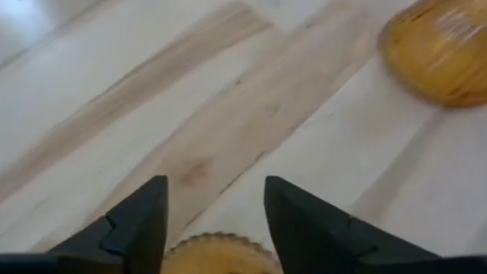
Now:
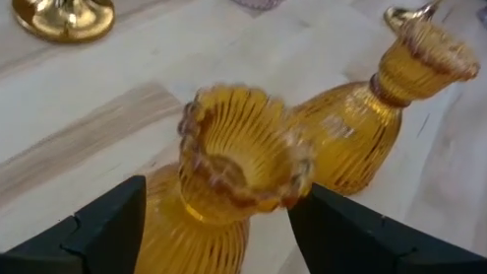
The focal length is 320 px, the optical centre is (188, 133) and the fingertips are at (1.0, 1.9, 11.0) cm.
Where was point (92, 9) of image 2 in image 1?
out of view
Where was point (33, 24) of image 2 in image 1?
out of view
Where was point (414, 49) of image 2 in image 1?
out of view
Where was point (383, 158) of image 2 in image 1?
out of view
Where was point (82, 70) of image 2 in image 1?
out of view
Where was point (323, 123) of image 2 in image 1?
[437, 24]
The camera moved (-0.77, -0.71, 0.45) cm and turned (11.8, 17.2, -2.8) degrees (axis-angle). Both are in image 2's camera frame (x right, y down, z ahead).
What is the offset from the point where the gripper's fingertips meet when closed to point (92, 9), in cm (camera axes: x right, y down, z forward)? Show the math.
Match in image 1: out of view, so can't triangulate
Estimated depth ≈ 22.3 cm
Right of the camera = (x - centre x) * depth / focal length = (92 - 188) * 22.3 / 320 = -6.7 cm
Down from the camera = (y - centre y) * depth / focal length = (9 - 133) * 22.3 / 320 = -8.6 cm
Offset = (right, down, depth) - fingertips = (-6.7, -8.6, 22.3) - (1.0, 1.9, 11.0) = (-7.7, -10.5, 11.3) cm
Between the fingers? no
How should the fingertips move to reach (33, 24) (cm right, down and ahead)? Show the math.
Match in image 1: out of view, so can't triangulate
Estimated depth ≈ 20.2 cm
Right of the camera ≈ -9.9 cm
Down from the camera ≈ -7.0 cm
Offset = (right, down, depth) - fingertips = (-9.9, -7.0, 20.2) - (1.0, 1.9, 11.0) = (-10.9, -8.9, 9.2) cm
Between the fingers? no
